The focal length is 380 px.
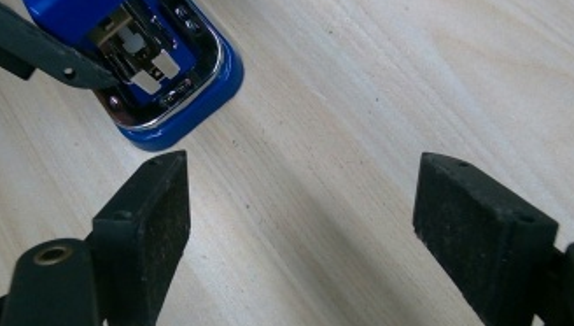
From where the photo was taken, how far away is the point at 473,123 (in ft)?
0.481

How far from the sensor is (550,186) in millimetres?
140

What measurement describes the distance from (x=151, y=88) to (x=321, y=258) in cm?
8.9

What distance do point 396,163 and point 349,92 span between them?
0.034 m

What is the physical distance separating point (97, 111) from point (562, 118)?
18.7 cm

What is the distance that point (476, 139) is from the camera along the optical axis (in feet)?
0.477

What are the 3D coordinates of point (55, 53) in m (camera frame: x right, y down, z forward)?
(-0.060, -0.028, 0.094)

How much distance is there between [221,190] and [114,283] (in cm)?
8.8

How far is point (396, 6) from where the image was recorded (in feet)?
0.520

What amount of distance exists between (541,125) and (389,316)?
9.0 centimetres

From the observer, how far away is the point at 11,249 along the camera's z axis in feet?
0.515

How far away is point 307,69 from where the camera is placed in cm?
15.7

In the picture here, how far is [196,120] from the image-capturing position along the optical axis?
6.04 inches

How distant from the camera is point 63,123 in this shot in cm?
16.5

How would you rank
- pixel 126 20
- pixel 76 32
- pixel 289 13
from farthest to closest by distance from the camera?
pixel 289 13, pixel 126 20, pixel 76 32

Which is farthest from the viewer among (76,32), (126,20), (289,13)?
(289,13)

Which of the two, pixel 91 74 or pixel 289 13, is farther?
pixel 289 13

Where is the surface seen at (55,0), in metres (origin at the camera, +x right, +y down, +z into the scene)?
(-0.057, -0.040, 0.089)

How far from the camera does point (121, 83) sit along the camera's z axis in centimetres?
14.3

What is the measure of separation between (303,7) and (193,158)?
80 mm

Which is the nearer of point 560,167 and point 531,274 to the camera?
point 531,274

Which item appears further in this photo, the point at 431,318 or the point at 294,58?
the point at 294,58

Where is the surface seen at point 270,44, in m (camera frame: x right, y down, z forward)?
(-0.007, -0.050, 0.161)
